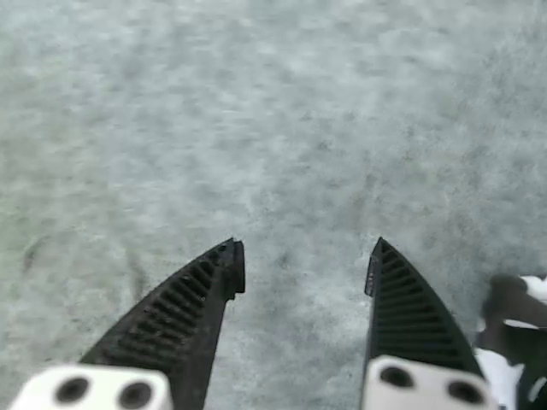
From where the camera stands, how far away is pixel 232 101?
130mm

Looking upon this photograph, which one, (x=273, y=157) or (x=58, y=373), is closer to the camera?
(x=58, y=373)

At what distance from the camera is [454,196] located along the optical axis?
134 millimetres

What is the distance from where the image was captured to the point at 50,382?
0.073m

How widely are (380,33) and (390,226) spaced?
0.210ft

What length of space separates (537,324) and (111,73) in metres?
0.158

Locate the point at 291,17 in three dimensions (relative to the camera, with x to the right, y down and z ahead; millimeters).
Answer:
(7, -58, 123)

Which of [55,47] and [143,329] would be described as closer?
[143,329]

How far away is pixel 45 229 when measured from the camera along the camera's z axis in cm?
14.3

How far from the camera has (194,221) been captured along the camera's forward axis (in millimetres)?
140

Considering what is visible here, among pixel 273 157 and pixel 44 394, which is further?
pixel 273 157

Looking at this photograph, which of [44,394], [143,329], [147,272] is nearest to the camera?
[44,394]

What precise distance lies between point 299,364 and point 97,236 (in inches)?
3.56

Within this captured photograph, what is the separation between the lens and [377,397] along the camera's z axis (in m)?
0.071

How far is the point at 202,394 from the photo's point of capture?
9.5cm

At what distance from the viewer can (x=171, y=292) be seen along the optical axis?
0.335 feet

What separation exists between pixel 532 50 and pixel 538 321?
0.279 feet

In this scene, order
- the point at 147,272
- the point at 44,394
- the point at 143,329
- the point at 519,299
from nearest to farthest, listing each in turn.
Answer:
the point at 44,394
the point at 143,329
the point at 519,299
the point at 147,272

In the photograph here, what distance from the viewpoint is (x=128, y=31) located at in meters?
0.126

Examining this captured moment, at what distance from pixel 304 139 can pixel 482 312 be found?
0.276 feet

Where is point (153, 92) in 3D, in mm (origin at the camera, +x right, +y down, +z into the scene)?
(-38, -36, 130)

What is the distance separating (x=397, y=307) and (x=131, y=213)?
0.095m

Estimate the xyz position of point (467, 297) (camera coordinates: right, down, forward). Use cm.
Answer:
(7.2, 3.5, 14.1)
